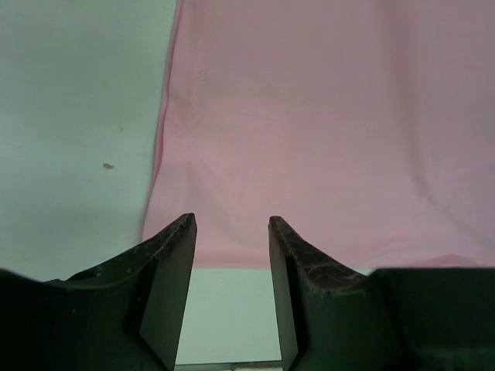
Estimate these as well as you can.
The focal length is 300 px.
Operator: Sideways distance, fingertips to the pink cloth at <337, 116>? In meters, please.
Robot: 0.084 right
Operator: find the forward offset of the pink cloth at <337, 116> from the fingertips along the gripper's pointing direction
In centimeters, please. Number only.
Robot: 12.5
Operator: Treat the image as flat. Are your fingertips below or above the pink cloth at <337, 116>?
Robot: below
